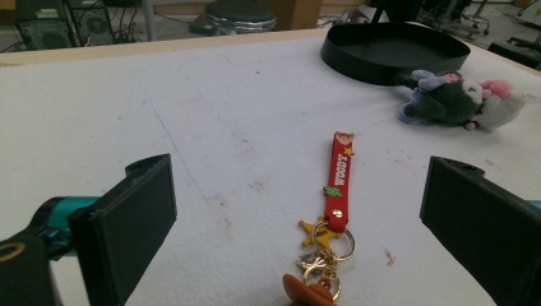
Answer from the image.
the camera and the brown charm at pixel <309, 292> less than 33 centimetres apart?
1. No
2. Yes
2

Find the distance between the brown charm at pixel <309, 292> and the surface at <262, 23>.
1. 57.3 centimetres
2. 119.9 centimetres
2

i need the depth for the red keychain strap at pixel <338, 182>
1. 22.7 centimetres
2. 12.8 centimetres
1

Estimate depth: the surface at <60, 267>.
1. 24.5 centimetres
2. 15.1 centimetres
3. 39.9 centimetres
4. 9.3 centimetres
2

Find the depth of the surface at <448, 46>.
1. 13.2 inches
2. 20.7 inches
2

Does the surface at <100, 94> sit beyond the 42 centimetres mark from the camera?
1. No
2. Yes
1

